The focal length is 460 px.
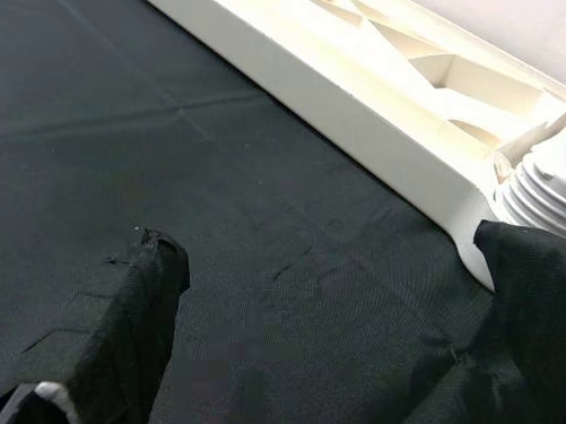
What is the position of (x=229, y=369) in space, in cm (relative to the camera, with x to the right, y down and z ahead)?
(-1.8, 5.5, 16.3)

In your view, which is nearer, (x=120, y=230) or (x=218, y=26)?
(x=120, y=230)

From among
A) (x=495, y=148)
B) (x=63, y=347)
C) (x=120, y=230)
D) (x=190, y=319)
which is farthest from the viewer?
(x=495, y=148)

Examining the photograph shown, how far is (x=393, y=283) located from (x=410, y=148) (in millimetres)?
90

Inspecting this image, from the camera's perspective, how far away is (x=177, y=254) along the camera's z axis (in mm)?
98

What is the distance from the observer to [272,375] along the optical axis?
0.17 metres

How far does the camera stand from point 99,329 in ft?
0.22

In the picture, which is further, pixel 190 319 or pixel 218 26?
pixel 218 26

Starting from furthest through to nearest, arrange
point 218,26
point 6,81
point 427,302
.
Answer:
point 218,26 > point 6,81 > point 427,302

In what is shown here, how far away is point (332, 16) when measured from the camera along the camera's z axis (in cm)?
43.0

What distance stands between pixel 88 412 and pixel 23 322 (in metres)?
0.11

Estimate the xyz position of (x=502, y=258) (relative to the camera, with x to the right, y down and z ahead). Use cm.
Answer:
(4.5, 0.9, 9.2)

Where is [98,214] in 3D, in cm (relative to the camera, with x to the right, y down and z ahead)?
(-7.8, 0.1, 19.9)

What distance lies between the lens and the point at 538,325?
0.258 ft

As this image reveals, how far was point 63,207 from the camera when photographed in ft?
0.65

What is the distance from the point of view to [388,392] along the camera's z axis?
17.3 cm

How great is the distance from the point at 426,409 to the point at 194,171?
0.15 meters

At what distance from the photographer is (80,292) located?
75 mm

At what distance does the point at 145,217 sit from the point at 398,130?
15.5 cm

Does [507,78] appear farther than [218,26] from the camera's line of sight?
Yes

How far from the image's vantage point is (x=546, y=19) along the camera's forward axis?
52.1cm

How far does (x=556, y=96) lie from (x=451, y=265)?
0.34 meters

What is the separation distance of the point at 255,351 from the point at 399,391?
0.06 meters
